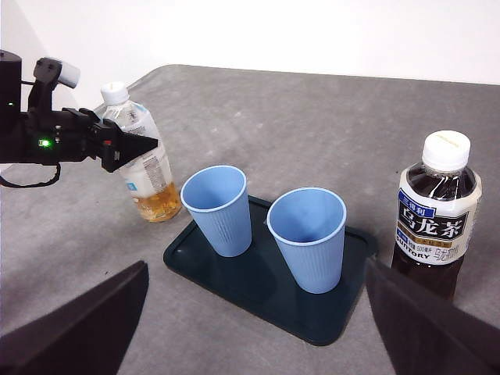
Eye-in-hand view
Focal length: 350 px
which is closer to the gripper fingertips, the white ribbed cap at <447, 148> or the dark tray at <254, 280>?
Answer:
white ribbed cap
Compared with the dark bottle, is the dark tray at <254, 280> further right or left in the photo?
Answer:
left
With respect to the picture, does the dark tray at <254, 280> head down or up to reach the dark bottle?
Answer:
up
